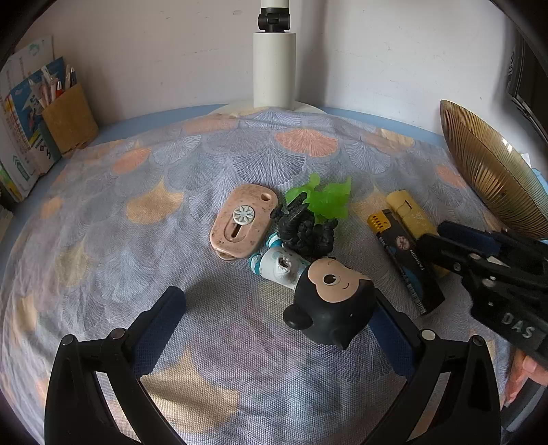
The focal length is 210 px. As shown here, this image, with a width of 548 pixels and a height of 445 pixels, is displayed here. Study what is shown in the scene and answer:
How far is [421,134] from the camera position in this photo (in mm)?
258

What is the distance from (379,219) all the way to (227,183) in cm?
11.4

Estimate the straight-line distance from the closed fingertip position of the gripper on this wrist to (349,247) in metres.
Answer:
0.056

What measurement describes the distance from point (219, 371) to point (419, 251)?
5.61 inches

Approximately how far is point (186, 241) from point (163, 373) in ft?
0.284

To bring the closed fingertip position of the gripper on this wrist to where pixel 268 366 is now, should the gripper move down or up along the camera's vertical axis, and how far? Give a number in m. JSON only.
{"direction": "down", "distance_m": 0.035}

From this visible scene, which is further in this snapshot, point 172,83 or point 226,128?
point 172,83

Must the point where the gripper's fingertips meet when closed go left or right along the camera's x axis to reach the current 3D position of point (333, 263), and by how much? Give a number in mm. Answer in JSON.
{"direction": "right", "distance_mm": 28}

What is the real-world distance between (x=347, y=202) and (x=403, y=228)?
4.8 centimetres

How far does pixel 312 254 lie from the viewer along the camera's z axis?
0.355ft

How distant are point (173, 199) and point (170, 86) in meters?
0.253

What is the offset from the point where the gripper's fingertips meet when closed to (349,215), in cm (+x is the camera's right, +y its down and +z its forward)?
(5.6, -4.4, 1.3)

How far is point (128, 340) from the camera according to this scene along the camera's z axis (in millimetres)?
57

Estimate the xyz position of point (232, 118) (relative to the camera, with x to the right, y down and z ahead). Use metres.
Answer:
(-0.041, -0.115, 0.195)

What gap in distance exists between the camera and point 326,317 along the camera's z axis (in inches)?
2.96

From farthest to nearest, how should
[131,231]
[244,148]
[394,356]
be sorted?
[244,148] → [131,231] → [394,356]

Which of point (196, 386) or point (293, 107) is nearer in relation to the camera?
point (196, 386)

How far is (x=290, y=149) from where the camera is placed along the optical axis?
16.9cm

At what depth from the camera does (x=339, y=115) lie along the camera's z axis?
273 mm

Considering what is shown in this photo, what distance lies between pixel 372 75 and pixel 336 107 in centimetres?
8.3

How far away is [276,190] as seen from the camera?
5.88 inches

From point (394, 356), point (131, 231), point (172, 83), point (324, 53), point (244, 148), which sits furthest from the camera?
point (172, 83)

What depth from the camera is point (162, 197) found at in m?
0.154

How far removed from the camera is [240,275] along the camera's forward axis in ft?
0.393

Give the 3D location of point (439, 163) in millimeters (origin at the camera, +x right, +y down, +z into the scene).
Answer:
(224, -87, 202)

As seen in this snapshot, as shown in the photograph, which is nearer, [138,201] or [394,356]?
[394,356]

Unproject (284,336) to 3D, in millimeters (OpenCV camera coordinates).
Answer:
(7, 56, 98)
